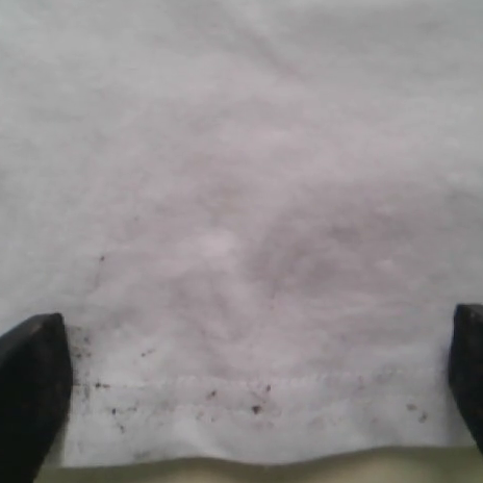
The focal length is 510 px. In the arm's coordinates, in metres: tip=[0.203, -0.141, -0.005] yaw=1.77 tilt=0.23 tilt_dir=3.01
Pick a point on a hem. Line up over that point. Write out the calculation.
Hem: pixel (254, 436)
Spot straight below the gripper: (257, 340)
Offset right in the image ≈ -0.001 m
Offset up in the image ≈ -0.020 m
Image right, in the arm's axes = (cos(yaw), sin(yaw)) = (cos(1.77), sin(1.77)) = (-0.198, 0.980)
Image up, in the arm's axes = (-sin(yaw), cos(yaw)) = (-0.980, -0.198)
Move = offset right × image right + offset up × image up = -0.001 × (-0.198, 0.980) + (-0.020) × (-0.980, -0.198) = (0.020, 0.003) m
Goal = tip + move = (0.203, -0.141) + (0.020, 0.003) = (0.223, -0.138) m
Length of the move = √(0.020² + 0.003²) = 0.02022 m
Already lined up (within 0.02 m)? 0.02022 ≥ 0.02, so no
